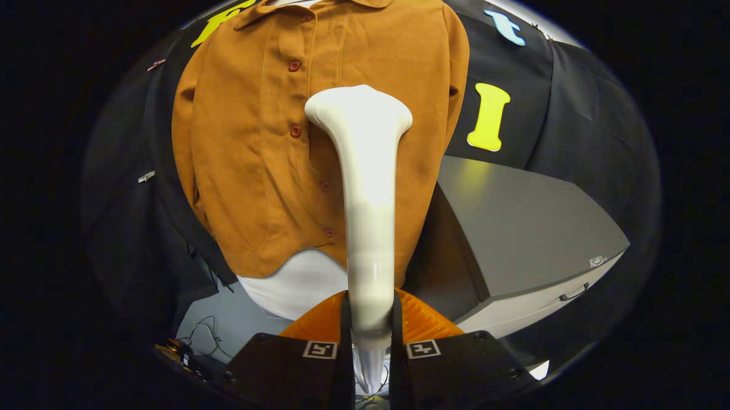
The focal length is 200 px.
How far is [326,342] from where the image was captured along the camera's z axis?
2.60 inches

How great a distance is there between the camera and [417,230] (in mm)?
273

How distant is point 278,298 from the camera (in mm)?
332

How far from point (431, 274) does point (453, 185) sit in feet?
0.46

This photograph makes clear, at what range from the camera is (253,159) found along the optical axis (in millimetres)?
233

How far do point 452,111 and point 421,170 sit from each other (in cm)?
9.8

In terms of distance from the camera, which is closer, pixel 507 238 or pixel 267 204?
pixel 507 238

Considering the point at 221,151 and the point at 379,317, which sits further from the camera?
the point at 221,151

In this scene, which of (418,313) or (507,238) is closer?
(418,313)

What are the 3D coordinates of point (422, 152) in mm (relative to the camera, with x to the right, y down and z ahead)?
(67, -71, 220)

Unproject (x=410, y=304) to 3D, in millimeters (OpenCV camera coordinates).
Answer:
(28, 72, 111)

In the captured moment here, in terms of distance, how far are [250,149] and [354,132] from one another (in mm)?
168

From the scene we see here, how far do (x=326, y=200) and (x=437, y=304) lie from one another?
205 mm

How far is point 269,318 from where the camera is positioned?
1.02 meters

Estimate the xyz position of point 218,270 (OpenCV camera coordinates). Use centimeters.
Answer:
(-98.8, 49.5, 101.0)

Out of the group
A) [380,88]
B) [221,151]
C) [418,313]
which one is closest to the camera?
[418,313]

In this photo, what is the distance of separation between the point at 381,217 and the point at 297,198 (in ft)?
0.54

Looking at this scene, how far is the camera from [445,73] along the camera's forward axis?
0.17 metres

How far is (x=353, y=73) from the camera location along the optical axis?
176mm

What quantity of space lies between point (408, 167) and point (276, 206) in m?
0.19

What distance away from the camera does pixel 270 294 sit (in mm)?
332

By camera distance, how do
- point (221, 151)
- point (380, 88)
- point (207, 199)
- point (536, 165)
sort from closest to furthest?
point (380, 88) → point (221, 151) → point (207, 199) → point (536, 165)

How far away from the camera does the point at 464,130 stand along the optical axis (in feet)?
2.05
